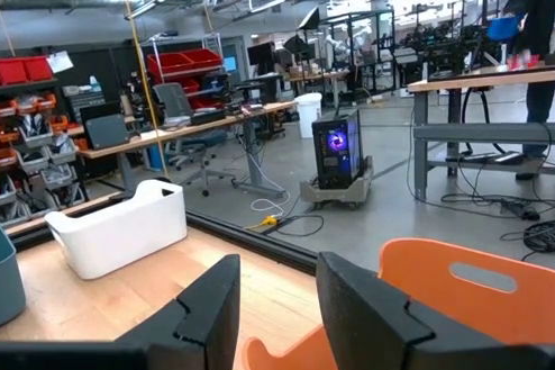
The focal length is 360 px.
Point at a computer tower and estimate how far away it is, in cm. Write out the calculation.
Position in the image: (336, 133)
Opposite edges: (335, 117), (342, 187)
Apparent size = √((342 - 335)² + (187 - 117)²) = 70 px
Actual size ≈ 52.3 cm
Depth = focal length × actual size / apparent size = 360 × 52.3 / 70 = 269.0 cm
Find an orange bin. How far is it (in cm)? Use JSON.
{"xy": [536, 314], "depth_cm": 25.3}
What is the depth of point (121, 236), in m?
0.531
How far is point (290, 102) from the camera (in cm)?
334.1
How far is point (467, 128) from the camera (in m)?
2.178
